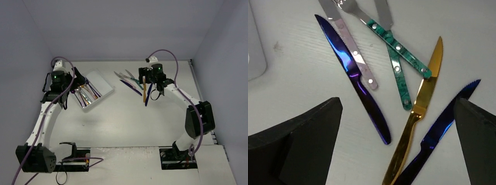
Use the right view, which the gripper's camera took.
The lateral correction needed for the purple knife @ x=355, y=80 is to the left.
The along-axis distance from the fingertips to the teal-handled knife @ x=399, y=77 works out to 10.8 centimeters.
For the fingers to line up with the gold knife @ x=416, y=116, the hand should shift 2.6 centimeters right.
